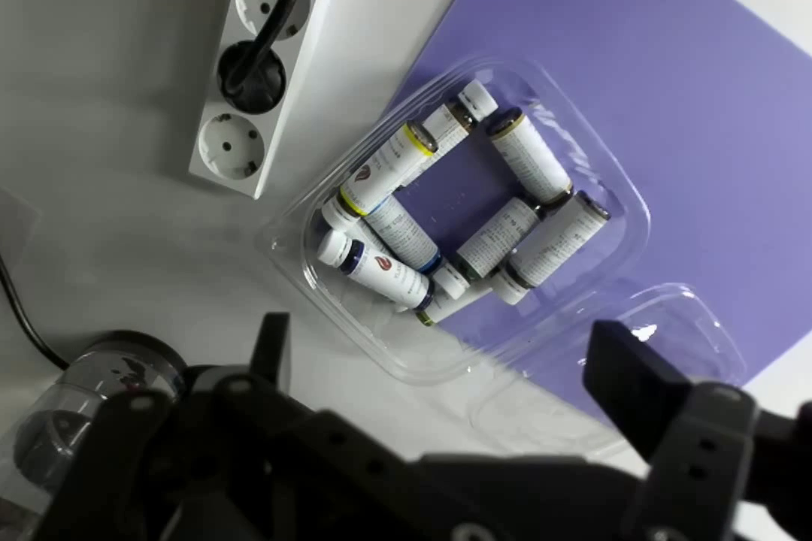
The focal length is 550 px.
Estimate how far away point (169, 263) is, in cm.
41.2
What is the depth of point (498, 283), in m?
0.343
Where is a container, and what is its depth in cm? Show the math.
Location: (460, 192)
Edges: (371, 358), (618, 162)
Size in pixels = sqrt((618 - 371)**2 + (358 - 162)**2) = 315 px
Physical size ~ 21.7 cm
Distance from the camera = focal length * physical size / size in pixels = 550 * 21.7 / 315 = 37.9 cm
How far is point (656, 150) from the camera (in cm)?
33.7
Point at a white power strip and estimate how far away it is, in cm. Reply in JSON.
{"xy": [236, 136], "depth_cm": 34.2}
